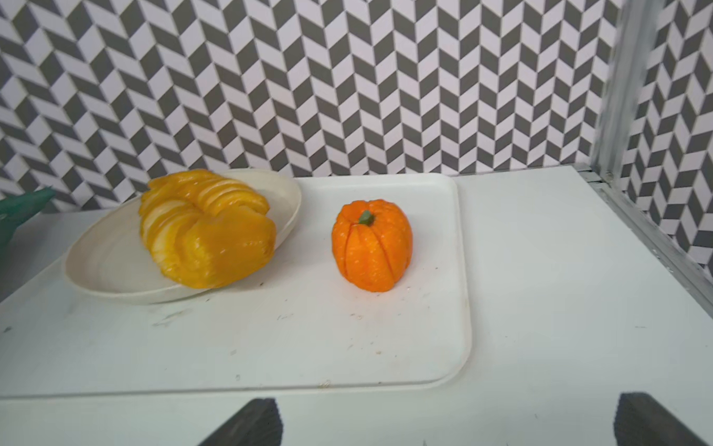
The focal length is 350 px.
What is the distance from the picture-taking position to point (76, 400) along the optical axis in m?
0.277

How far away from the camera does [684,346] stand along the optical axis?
222mm

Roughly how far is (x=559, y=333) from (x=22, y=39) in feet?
1.903

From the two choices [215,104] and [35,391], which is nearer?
[35,391]

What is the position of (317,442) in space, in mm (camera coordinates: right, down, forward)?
(-20, 120, 220)

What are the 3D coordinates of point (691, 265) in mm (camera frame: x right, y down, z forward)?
(345, 42, 307)

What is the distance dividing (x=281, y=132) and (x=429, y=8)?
228 millimetres

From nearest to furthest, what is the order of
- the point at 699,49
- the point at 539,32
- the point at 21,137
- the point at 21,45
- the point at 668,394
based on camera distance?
the point at 668,394
the point at 699,49
the point at 539,32
the point at 21,45
the point at 21,137

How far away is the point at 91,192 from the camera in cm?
52.6

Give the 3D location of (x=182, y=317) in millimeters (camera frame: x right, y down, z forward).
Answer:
(-136, 70, 321)

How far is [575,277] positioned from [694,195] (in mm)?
173

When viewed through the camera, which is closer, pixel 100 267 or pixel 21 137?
pixel 100 267

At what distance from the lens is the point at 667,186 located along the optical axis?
34.0cm

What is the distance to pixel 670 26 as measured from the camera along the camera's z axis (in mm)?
310

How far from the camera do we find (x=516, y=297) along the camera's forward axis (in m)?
0.277

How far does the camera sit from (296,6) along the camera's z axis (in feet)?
1.265

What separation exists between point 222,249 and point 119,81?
11.14 inches

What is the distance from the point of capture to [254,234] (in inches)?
11.69

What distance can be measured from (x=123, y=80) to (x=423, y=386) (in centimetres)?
44.3

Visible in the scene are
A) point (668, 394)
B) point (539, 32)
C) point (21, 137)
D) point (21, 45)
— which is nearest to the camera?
point (668, 394)

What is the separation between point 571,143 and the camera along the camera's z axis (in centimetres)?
44.3

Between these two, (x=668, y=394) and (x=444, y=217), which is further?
(x=444, y=217)

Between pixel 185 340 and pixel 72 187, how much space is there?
343 millimetres
